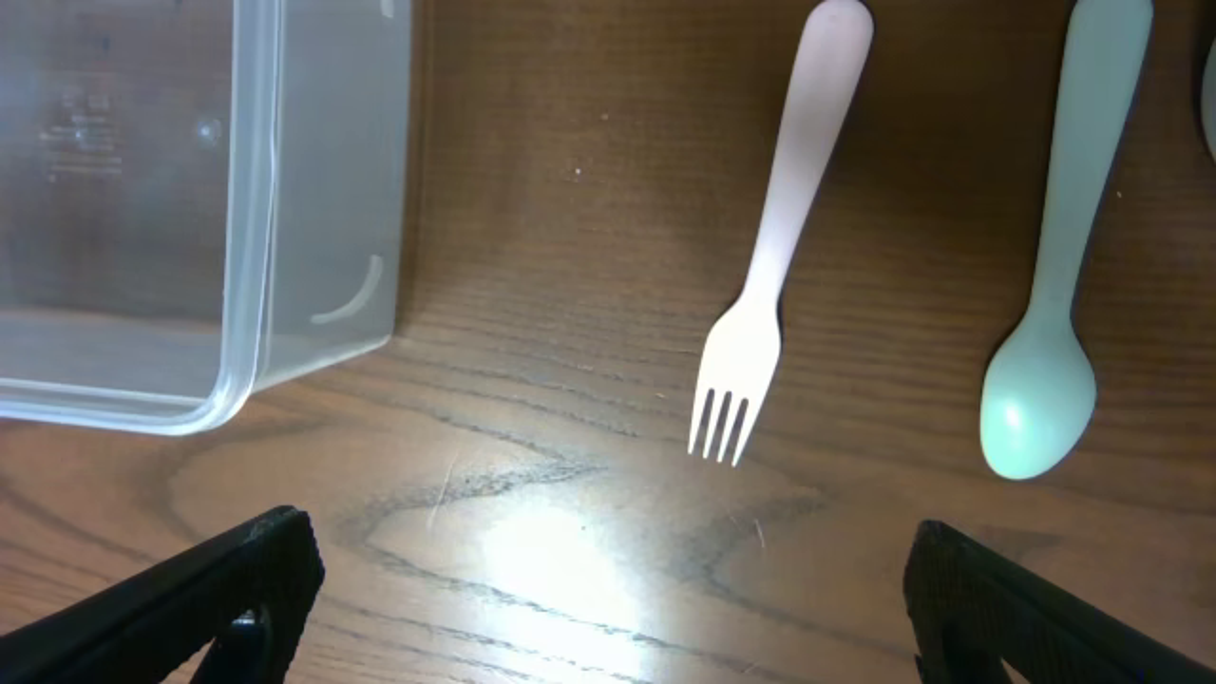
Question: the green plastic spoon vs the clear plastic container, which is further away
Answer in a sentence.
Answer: It's the clear plastic container.

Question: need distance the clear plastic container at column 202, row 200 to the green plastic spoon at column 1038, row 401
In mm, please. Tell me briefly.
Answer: Approximately 315mm.

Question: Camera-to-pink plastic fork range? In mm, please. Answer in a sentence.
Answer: I'd say 219mm.

